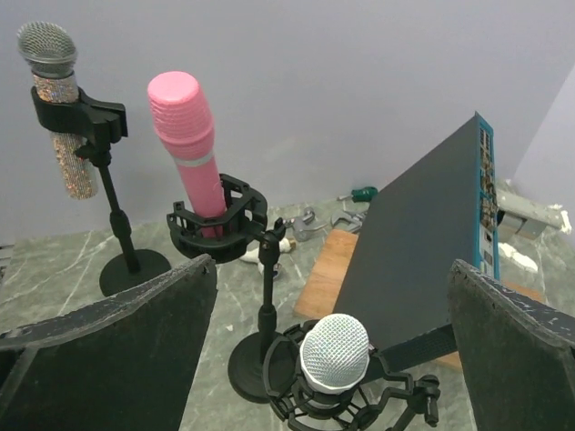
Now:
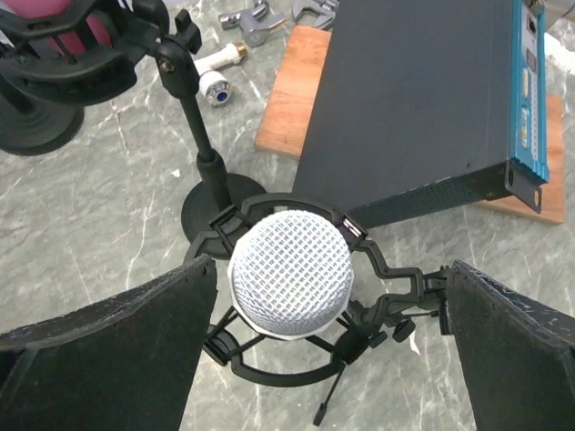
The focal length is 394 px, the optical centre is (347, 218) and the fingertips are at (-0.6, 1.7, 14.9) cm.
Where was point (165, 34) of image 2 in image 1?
[265, 229]
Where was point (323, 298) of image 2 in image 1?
[354, 356]
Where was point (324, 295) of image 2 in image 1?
[354, 354]
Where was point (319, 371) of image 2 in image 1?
out of view
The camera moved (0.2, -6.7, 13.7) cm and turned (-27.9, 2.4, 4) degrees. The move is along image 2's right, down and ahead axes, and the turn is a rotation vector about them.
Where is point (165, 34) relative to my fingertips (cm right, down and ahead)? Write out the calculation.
In image 1: (265, 229)
Lens distortion: small
With the camera's turn undone = (265, 229) rotated by (27.9, -2.4, -4) degrees = (231, 30)
Parallax in x = 231 - 165 = 66 px
Pixels from centre = 231 - 347 = -116 px
Depth = (focal length · move right - pixels from centre · move ahead) / parallax = (394 · 0.2 - (-116) · 13.7) / 66 = (78.8 - (-1589.2)) / 66 = 1668 / 66 = 25.3 cm
Right of the camera ≈ -11.8 cm
Down from the camera ≈ -12.0 cm
Offset = (right, down, depth) - fingertips = (-11.8, -12.0, 25.3) - (-0.6, 1.7, 14.9) = (-11.2, -13.7, 10.4) cm
Between the fingers? no
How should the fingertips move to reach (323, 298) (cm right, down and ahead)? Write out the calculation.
In image 1: (354, 356)
Lens distortion: small
With the camera's turn undone = (354, 356) rotated by (27.9, -2.4, -4) degrees = (340, 158)
Parallax in y = 158 - 298 = -140 px
Pixels from centre = 158 - 218 = -60 px
Depth = (focal length · move down - pixels from centre · move ahead) / parallax = (394 · (-6.7) - (-60) · 13.7) / (-140) = (-2639.8 - (-822)) / (-140) = -1817.8 / (-140) = 13.0 cm
Right of the camera = (x - centre x) · depth / focal length = (323 - 347) · 13.0 / 394 = -0.8 cm
Down from the camera = (y - centre y) · depth / focal length = (298 - 218) · 13.0 / 394 = 2.6 cm
Offset = (right, down, depth) - fingertips = (-0.8, 2.6, 13.0) - (-0.6, 1.7, 14.9) = (-0.2, 0.9, -1.9) cm
Between the fingers? yes
